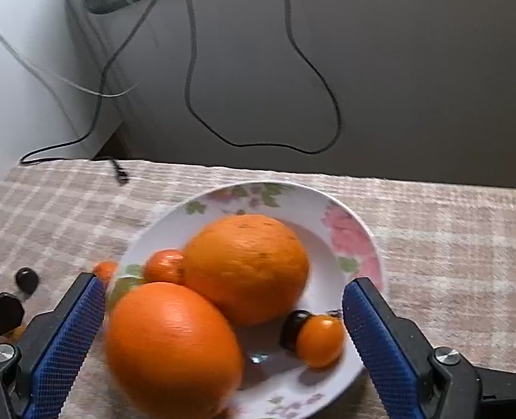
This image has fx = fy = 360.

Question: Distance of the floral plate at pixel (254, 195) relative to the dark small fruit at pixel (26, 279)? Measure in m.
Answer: 0.222 m.

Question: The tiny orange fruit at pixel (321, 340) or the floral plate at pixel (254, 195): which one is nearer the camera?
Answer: The tiny orange fruit.

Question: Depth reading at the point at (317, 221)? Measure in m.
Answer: 0.250 m.

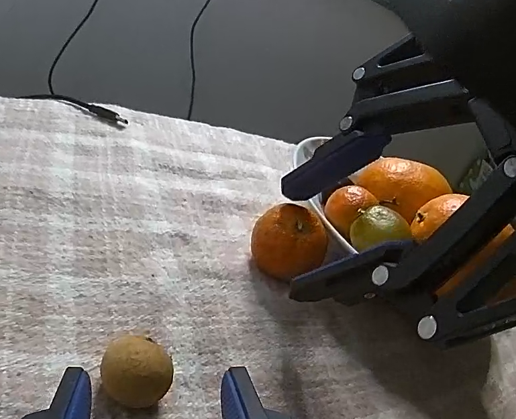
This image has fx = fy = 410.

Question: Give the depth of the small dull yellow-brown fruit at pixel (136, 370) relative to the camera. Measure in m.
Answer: 0.120 m.

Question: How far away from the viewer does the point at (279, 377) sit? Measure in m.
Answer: 0.167 m.

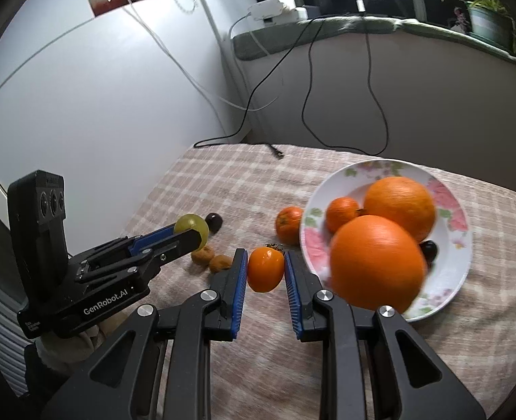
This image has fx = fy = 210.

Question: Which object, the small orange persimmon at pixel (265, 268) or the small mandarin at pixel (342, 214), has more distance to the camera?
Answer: The small mandarin.

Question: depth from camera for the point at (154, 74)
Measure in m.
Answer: 0.339 m.

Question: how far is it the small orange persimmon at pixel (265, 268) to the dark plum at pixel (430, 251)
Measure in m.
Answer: 0.153 m.

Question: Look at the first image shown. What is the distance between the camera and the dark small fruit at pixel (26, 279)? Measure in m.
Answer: 0.280 m.

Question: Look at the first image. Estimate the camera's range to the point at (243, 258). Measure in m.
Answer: 0.188 m.

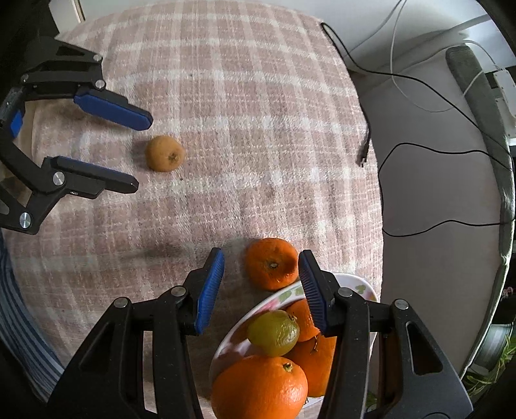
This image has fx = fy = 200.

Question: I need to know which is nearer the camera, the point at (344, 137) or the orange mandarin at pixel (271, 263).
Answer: The orange mandarin at pixel (271, 263).

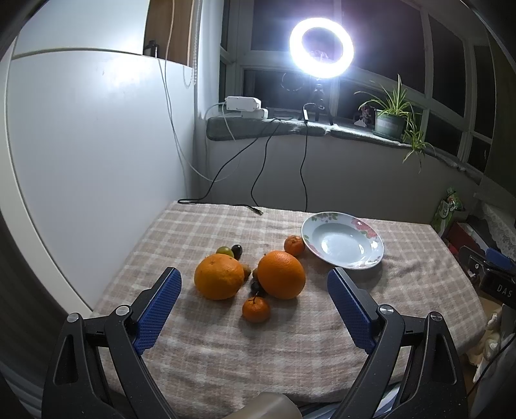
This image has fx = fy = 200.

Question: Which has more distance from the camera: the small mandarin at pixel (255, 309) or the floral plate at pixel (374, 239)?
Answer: The floral plate.

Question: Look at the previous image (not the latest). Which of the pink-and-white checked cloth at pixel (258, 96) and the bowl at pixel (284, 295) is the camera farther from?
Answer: The pink-and-white checked cloth.

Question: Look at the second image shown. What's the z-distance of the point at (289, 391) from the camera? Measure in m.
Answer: 0.164 m.

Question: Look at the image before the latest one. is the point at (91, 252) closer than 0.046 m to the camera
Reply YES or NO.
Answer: NO.

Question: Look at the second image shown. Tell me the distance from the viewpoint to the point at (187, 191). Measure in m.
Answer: 0.241 m.

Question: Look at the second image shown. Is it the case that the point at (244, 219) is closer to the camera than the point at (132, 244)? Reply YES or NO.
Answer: NO.

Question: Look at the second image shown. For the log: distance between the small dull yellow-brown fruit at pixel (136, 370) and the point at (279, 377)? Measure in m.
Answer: 0.070 m.

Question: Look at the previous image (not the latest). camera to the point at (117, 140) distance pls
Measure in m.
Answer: 0.119 m.

